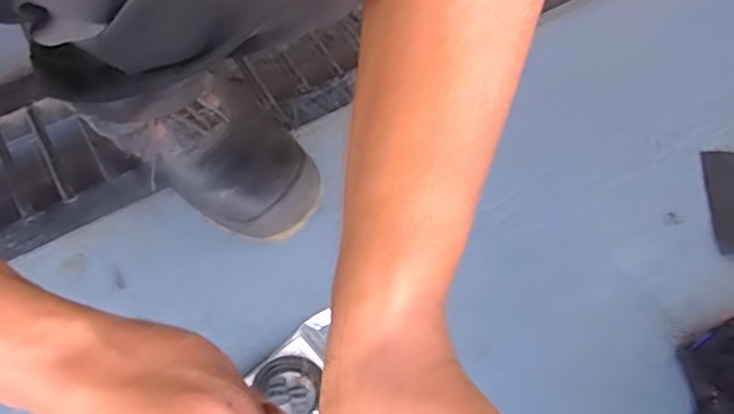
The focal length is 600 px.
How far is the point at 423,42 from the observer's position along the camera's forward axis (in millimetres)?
228

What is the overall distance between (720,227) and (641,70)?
40.4 centimetres

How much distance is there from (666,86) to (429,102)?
80.5cm

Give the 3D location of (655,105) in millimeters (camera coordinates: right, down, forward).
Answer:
(409, -142, 902)

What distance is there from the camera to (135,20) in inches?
8.56

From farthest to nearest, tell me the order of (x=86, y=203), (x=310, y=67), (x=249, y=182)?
(x=310, y=67), (x=86, y=203), (x=249, y=182)

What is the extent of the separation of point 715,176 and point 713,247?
0.08 metres

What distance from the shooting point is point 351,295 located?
8.24 inches

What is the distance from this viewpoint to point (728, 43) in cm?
85.5

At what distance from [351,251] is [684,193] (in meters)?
0.51

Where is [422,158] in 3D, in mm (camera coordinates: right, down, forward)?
(19, -17, 215)

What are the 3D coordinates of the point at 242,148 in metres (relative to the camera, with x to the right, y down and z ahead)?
(-0.109, -0.050, 0.521)

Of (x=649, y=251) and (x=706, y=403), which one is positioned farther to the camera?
(x=649, y=251)

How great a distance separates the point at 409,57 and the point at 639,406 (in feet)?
1.53

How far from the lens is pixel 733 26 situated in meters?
0.85

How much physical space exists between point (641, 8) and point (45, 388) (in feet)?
3.14

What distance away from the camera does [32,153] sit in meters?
0.60

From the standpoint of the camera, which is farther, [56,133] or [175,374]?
[56,133]

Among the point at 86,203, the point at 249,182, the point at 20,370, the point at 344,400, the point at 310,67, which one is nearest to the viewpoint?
the point at 344,400

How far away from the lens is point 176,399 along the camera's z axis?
216 mm

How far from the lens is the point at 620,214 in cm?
61.5

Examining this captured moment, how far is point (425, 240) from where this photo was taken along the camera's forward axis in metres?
0.21

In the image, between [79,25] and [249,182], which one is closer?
[79,25]
